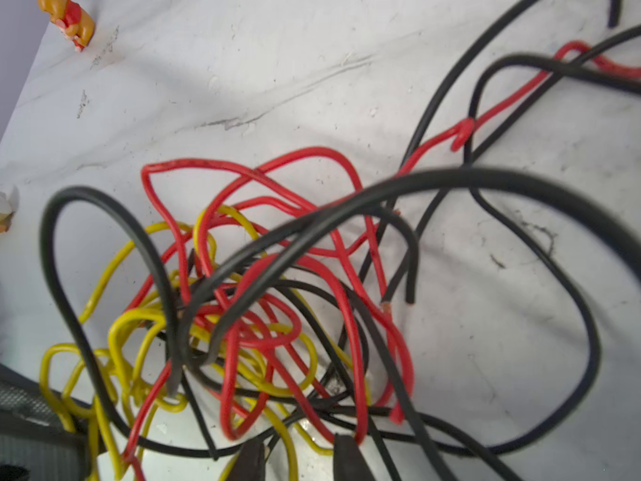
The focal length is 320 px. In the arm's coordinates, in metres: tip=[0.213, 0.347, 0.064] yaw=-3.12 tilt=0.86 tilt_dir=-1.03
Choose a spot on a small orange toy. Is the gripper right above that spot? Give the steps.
Small orange toy: pixel (77, 34)
Where the gripper would land: (325, 436)
Error right in the image: about -0.254 m
Error up in the image: about 0.319 m
Image right, in the arm's axes = (cos(yaw), sin(yaw)) = (cos(-3.12), sin(-3.12)) = (-1.000, -0.022)
Image up, in the arm's axes = (-sin(yaw), cos(yaw)) = (0.022, -1.000)
Move = error right * image right + error up * image up = -0.254 * (-1.000, -0.022) + 0.319 * (0.022, -1.000) = (0.261, -0.313) m
New position = tip + move = (0.213, 0.347) + (0.261, -0.313) = (0.474, 0.034) m
Length of the move = sqrt(0.261^2 + (-0.313)^2) = 0.408 m
Lined up (within 0.02 m)? 0.408 >= 0.02, so no
